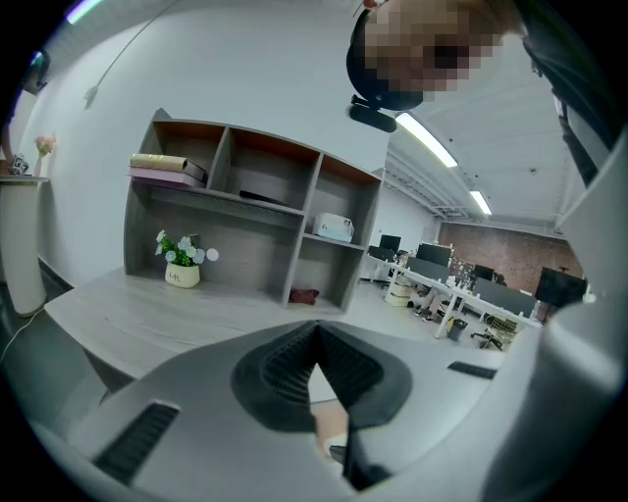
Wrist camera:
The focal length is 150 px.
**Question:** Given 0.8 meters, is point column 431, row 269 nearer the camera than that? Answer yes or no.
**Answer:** No.

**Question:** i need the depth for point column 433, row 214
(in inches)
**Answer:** 155.8 inches.

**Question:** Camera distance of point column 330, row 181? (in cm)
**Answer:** 54.5 centimeters.

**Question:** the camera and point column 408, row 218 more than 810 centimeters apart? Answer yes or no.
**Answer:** No.

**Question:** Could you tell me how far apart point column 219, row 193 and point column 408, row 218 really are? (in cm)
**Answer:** 449.9 centimeters.

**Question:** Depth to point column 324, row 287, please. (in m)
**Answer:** 0.631 meters.

